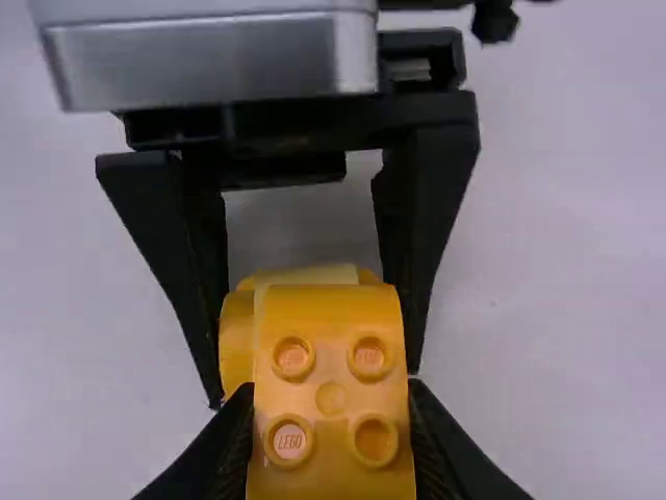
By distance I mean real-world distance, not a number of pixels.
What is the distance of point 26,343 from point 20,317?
0.041 feet

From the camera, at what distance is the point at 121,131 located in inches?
8.34

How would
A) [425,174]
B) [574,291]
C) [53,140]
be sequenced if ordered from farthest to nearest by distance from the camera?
[53,140]
[574,291]
[425,174]

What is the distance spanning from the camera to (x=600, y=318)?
6.25 inches

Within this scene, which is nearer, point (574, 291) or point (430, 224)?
point (430, 224)

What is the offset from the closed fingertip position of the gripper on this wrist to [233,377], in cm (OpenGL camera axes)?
(-2.7, 0.3, -1.2)

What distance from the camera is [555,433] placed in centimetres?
13.8

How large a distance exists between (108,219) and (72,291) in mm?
36

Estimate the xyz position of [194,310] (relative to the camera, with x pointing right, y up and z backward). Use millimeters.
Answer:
(-40, -16, -117)

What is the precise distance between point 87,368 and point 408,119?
0.464 ft

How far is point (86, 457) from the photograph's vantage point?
0.134 metres

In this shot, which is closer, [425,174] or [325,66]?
[325,66]

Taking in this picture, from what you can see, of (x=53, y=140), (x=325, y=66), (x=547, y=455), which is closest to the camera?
(x=325, y=66)

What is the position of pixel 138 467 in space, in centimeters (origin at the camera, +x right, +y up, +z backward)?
(-6.4, -7.0, -13.3)

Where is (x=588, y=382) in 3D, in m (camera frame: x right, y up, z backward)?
(0.092, -0.046, -0.146)

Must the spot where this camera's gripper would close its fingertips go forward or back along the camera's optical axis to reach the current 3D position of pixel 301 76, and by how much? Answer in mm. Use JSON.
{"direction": "back", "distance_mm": 37}

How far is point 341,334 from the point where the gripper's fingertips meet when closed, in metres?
0.019

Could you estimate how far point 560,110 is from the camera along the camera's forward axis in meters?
0.219

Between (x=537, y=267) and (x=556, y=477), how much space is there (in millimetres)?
79

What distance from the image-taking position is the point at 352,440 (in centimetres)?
7.6

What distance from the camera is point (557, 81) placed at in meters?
0.232

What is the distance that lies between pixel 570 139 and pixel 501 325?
11.6 cm

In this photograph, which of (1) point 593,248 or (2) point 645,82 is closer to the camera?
(1) point 593,248

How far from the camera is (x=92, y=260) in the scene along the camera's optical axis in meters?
0.172

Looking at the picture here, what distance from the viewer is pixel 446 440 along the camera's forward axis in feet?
0.213

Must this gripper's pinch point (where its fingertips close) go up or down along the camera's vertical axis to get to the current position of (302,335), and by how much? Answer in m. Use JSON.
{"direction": "up", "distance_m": 0.018}

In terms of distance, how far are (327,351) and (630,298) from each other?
14.4cm
